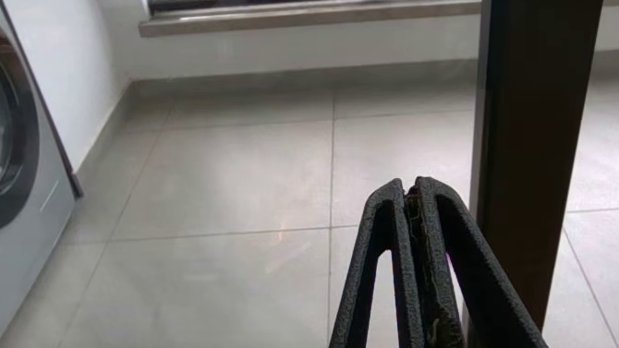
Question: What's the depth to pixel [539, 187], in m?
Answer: Roughly 0.503 m.

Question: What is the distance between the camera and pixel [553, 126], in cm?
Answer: Roughly 46.7 cm.

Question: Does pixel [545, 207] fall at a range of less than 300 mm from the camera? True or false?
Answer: False.

